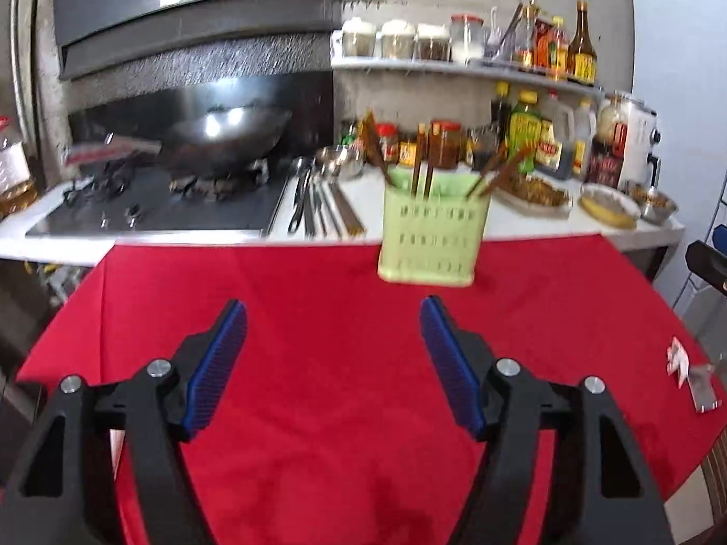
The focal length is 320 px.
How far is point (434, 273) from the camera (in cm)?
43.1
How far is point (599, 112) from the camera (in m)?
0.68
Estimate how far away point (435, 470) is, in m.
0.21
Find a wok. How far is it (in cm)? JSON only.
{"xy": [215, 144], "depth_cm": 54.3}
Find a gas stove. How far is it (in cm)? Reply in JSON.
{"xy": [194, 199], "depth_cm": 68.1}
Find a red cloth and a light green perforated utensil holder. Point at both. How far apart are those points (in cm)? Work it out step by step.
Red cloth: at (334, 445), depth ≈ 24.0 cm
Light green perforated utensil holder: at (430, 239), depth ≈ 40.6 cm
Offset in the image plane ≈ 21.8 cm
Depth offset = 40.6 - 24.0 = 16.6 cm
Total distance = √(offset in the image plane² + depth offset²) = √(21.8² + 16.6²) = 27.4 cm
